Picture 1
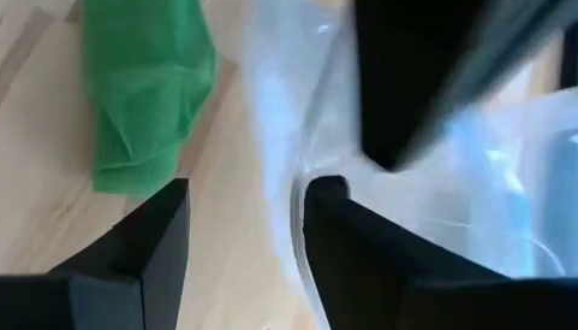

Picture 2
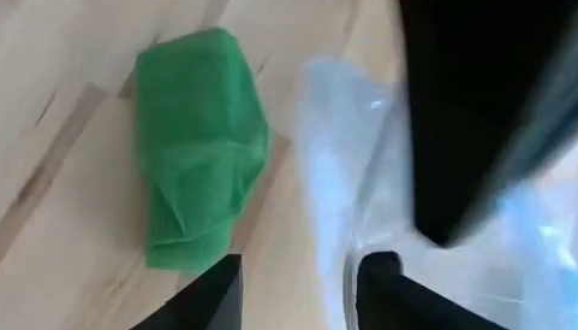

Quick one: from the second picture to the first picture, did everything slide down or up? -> up
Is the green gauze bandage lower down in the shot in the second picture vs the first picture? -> yes
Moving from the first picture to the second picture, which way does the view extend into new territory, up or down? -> up
